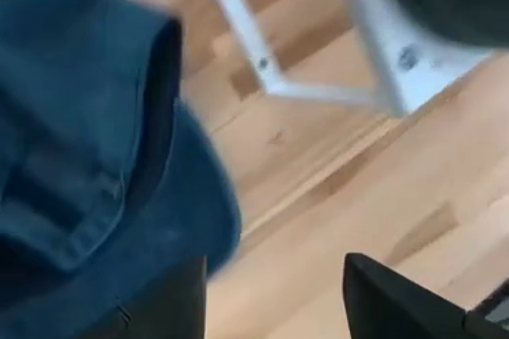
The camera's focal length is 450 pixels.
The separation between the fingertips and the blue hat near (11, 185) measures 0.209 m.
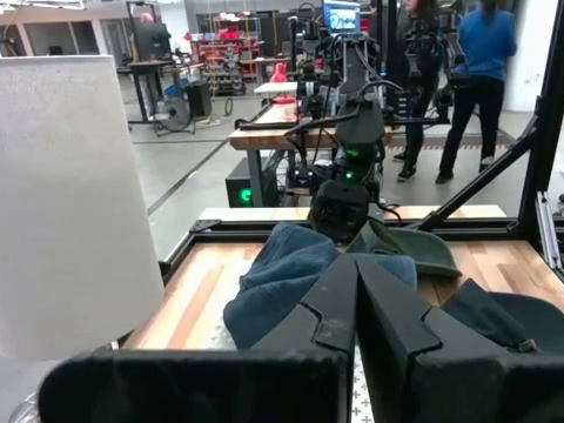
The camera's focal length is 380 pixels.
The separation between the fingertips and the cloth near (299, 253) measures 0.331 m.
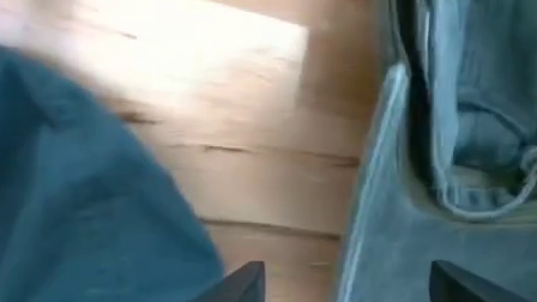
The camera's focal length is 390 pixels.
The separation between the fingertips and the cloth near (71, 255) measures 0.113 m.
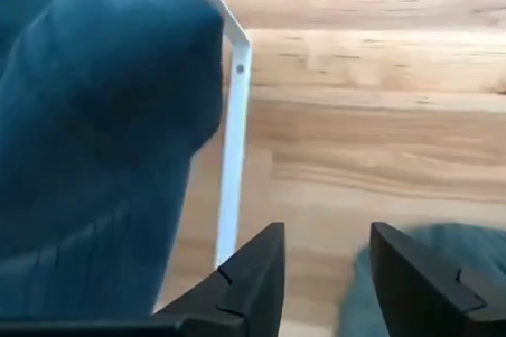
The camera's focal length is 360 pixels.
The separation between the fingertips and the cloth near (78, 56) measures 0.099 m.
